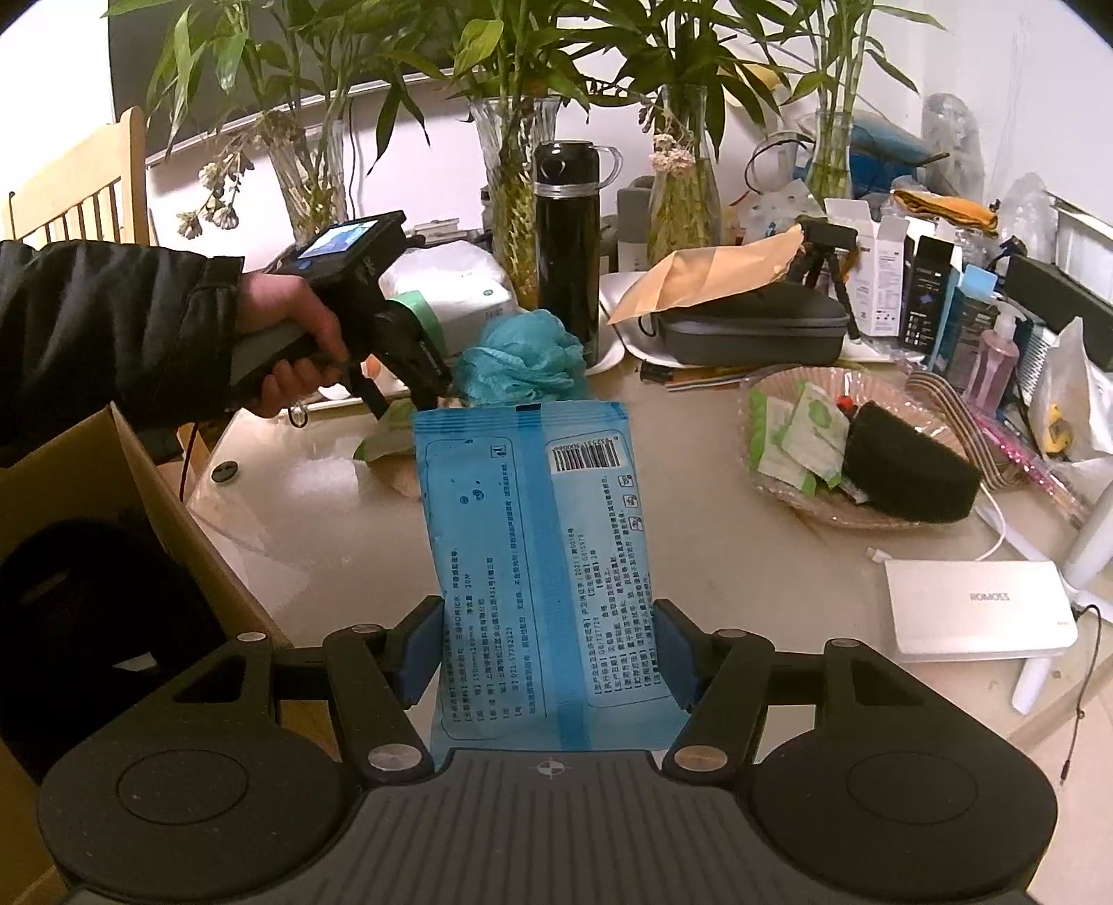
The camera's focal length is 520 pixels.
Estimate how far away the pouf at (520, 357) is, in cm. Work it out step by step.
True size ~ 10.8 cm
Endpoints: (455, 363), (583, 352)
Apparent size = sqrt((583 - 455)**2 + (363 - 352)**2) = 128 px
Depth = focal length * true size / apparent size = 520 * 10.8 / 128 = 43.9 cm
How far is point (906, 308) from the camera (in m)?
0.523
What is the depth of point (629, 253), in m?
0.834
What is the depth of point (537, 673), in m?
0.121
